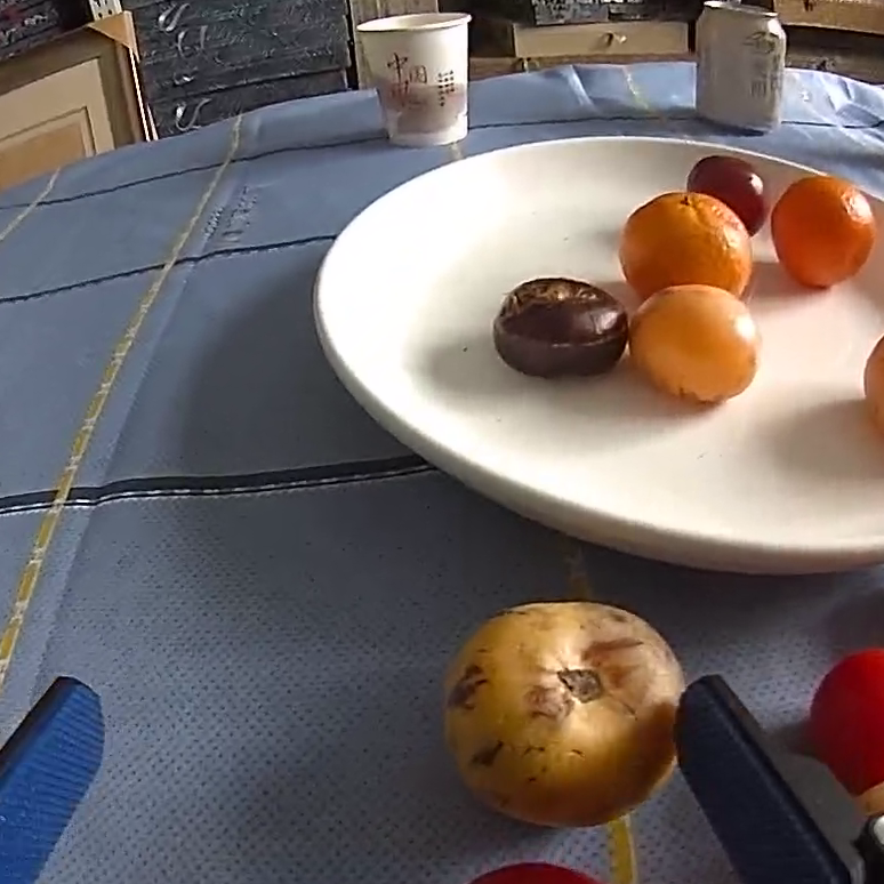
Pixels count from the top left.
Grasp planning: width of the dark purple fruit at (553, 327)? 0.041 m
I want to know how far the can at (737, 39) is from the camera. 0.352 m
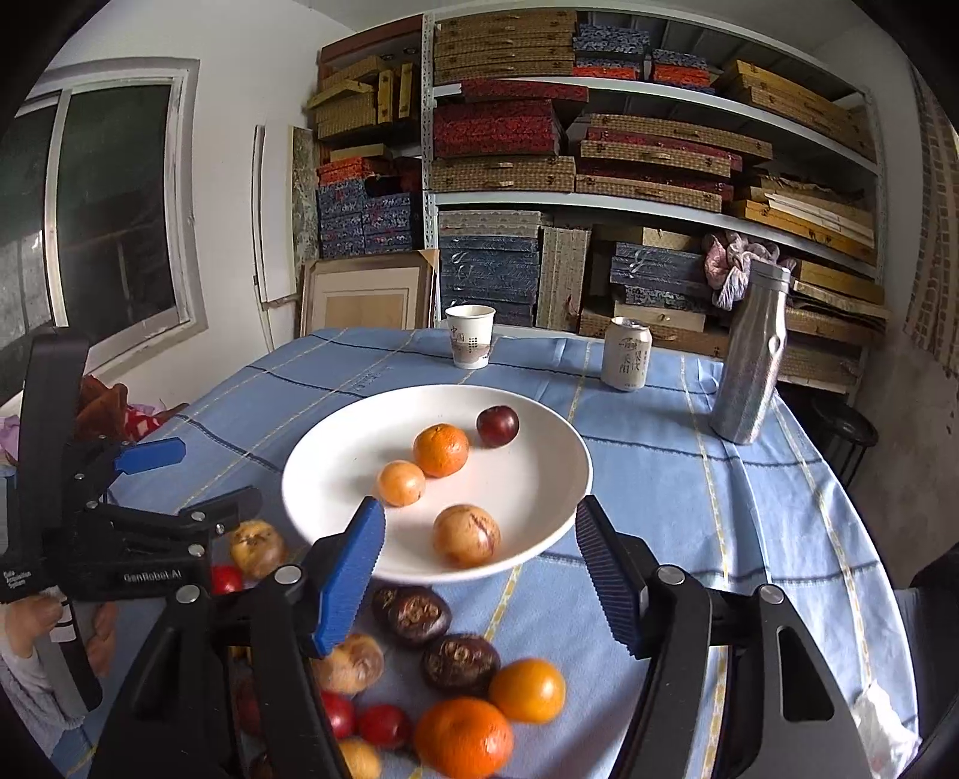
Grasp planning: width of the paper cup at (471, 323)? 0.058 m
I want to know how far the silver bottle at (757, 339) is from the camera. 0.313 m
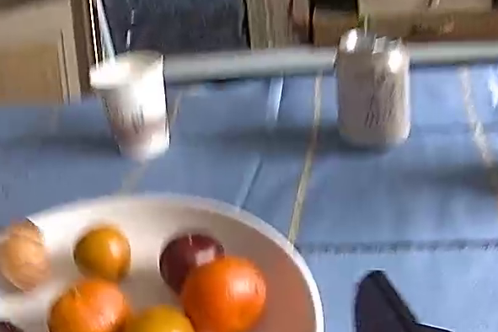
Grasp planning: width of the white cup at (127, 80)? 0.059 m
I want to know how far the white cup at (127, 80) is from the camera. 0.483 m
